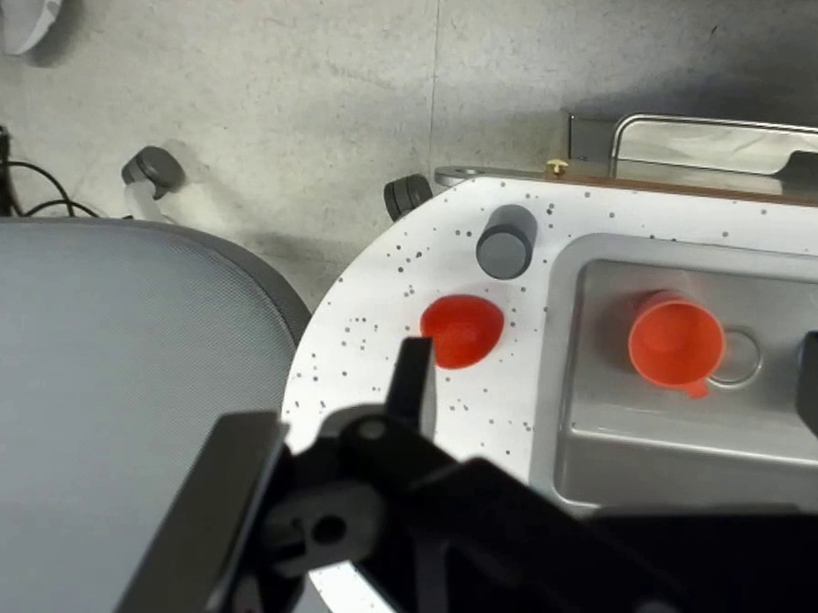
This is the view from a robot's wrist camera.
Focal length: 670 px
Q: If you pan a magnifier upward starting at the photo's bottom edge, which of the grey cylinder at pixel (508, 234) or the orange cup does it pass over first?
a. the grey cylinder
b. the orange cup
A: b
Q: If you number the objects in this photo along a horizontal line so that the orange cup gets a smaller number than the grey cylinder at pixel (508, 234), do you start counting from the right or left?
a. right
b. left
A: a
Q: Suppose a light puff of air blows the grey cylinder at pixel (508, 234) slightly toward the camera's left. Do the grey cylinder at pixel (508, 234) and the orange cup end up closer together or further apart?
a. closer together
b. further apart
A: b
